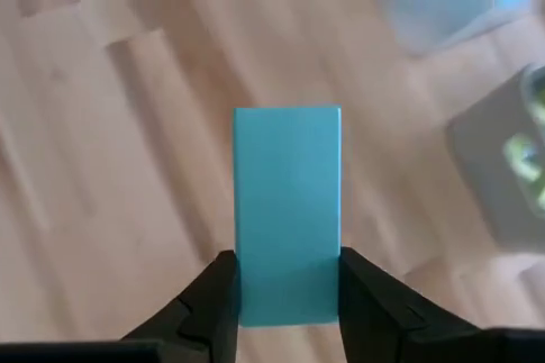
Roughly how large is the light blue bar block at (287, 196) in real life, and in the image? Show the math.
Physical span ≈ 5.7 cm
Opposite edges: (287, 108), (287, 325)
Span in pixels = 325 − 108 = 217 px
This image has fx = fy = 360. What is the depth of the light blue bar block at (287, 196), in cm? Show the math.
Distance from the camera = focal length × physical span / span in pixels = 360 × 5.7 / 217 = 9.5 cm
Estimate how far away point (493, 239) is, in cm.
29.5
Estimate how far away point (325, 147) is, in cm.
9.5
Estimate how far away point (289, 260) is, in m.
0.097
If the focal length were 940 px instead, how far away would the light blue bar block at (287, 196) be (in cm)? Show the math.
Distance from the camera = focal length × physical span / span in pixels = 940 × 5.7 / 217 = 24.7 cm
